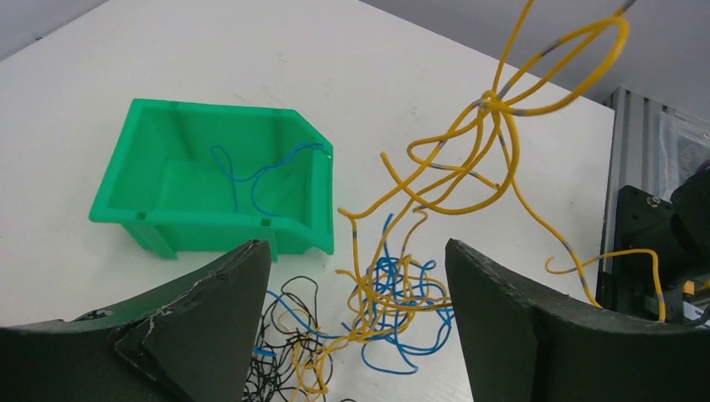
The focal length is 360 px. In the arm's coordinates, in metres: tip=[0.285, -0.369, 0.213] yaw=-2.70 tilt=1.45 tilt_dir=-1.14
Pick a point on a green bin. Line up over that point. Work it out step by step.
Green bin: pixel (126, 196)
Where the gripper would land: (324, 350)
Gap right in the image ≈ -0.169 m
Gap up in the image ≈ 0.098 m
Image right, in the arm's axes = (cos(yaw), sin(yaw)) = (cos(-2.70), sin(-2.70)) = (-0.904, -0.427)
Image up, in the arm's axes = (-sin(yaw), cos(yaw)) = (0.427, -0.904)
Move = gap right · image right + gap up · image up = -0.169 · (-0.904, -0.427) + 0.098 · (0.427, -0.904) = (0.195, -0.016) m
Target = tip + move = (0.285, -0.369) + (0.195, -0.016) = (0.480, -0.385) m
Distance to move = √(0.195² + (-0.016)²) = 0.196 m
Lined up before moving (within 0.02 m)? 0.196 ≥ 0.02, so no
